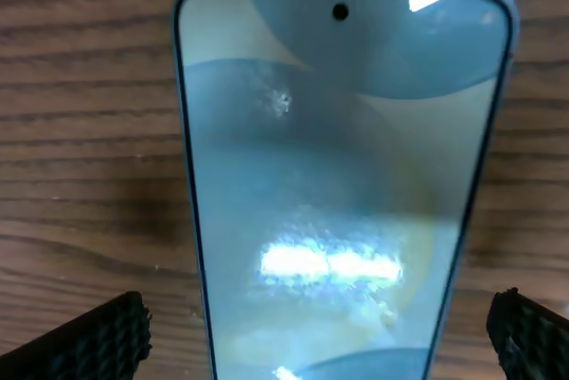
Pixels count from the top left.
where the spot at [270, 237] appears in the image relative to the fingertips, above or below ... above
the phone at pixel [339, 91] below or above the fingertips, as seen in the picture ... above
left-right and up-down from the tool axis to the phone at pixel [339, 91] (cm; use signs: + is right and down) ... [+0.8, -5.8]
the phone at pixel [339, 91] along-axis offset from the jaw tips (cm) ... 1.2
